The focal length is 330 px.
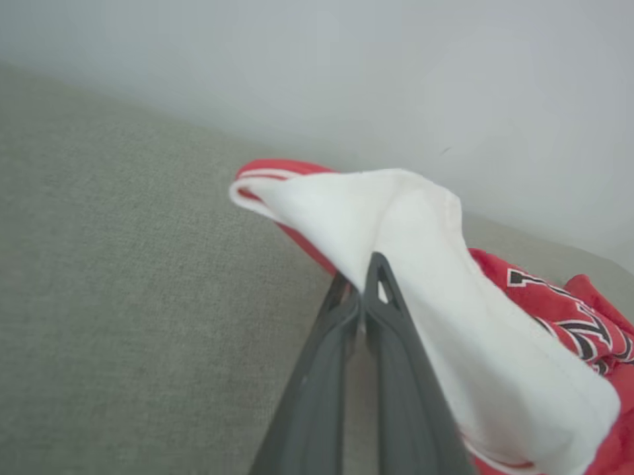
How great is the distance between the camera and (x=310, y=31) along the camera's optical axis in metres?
0.344

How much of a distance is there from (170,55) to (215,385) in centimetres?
36.5

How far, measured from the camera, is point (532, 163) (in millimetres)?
463

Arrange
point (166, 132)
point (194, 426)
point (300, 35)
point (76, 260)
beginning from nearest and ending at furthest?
point (194, 426), point (76, 260), point (166, 132), point (300, 35)

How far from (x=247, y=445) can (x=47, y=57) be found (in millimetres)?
461

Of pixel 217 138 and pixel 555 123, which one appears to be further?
pixel 555 123

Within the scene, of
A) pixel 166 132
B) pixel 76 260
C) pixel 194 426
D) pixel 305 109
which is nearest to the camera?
pixel 194 426

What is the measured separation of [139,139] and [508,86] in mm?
409

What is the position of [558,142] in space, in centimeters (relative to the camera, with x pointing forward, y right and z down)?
(43.2, 35.6, -14.1)

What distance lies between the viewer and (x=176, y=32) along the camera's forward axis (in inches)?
13.93

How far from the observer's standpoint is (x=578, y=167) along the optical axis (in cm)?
46.3

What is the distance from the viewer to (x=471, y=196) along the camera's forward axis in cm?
51.7

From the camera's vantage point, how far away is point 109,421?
14.2 cm

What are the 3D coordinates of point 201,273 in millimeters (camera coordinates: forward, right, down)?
(195, -66, 21)

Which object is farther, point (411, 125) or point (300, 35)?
point (411, 125)

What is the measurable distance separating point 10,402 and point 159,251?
0.290ft

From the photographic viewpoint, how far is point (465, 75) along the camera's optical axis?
36.9 cm

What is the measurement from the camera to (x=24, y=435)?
0.432 feet

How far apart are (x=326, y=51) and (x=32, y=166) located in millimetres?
289

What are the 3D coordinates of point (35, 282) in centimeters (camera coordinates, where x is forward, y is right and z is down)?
(16.7, -13.3, 2.1)

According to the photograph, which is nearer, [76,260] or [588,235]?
[76,260]

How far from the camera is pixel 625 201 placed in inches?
20.25

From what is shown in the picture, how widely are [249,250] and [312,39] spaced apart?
265 millimetres
